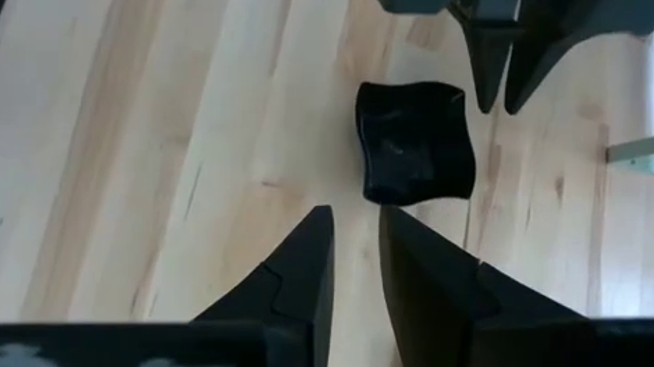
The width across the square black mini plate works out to 0.084 metres.
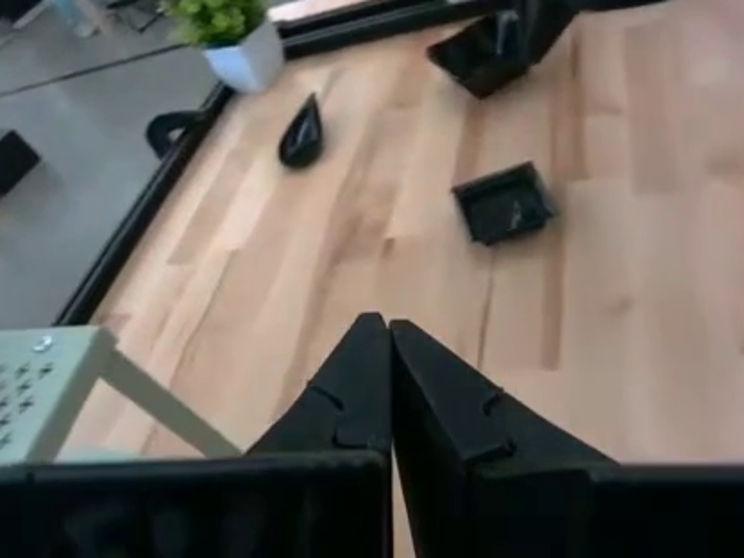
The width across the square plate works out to 0.058 metres.
